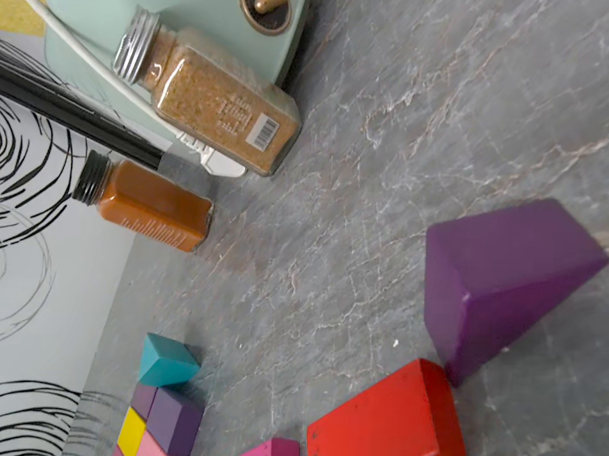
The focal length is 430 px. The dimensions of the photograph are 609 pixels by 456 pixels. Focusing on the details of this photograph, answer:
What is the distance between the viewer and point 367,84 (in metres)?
0.261

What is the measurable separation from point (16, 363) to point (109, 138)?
36.9 centimetres

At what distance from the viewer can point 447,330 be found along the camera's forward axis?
125 mm

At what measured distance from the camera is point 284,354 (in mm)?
225

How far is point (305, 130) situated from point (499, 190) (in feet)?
0.607

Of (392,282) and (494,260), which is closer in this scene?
(494,260)

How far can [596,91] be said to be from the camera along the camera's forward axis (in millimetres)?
130

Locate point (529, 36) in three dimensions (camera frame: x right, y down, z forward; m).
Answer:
(0.087, -0.067, 0.164)

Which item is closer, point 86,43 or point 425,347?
point 425,347

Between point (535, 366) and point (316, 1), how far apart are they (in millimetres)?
359

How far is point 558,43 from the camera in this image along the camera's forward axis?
0.497 feet

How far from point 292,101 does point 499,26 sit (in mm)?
173

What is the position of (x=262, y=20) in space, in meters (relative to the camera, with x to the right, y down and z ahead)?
(-0.027, -0.136, 0.336)

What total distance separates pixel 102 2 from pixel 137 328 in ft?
1.036

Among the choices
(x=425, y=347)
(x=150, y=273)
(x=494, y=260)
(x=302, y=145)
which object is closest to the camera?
(x=494, y=260)

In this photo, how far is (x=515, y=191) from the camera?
0.141 m

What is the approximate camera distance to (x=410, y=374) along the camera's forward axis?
130 mm

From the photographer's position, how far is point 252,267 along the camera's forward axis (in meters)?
0.301

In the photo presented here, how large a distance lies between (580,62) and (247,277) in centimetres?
22.5

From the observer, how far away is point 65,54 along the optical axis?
38.8 cm

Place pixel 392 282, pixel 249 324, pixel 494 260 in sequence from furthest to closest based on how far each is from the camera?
pixel 249 324, pixel 392 282, pixel 494 260

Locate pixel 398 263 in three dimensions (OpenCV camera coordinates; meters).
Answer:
(0.040, 0.014, 0.177)
